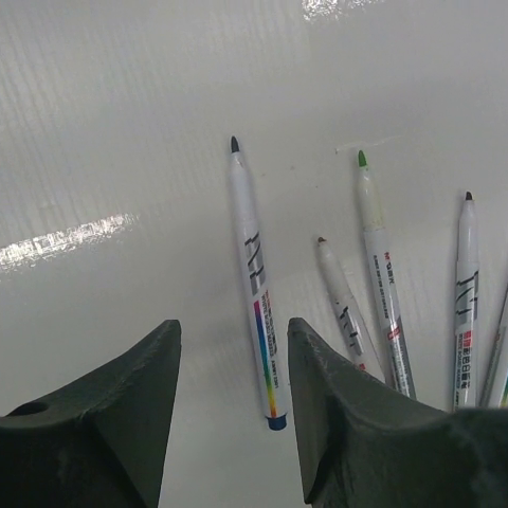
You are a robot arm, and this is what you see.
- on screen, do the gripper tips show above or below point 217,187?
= below
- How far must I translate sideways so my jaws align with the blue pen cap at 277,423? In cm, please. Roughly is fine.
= 2 to the right
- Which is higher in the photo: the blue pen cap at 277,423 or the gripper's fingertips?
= the gripper's fingertips
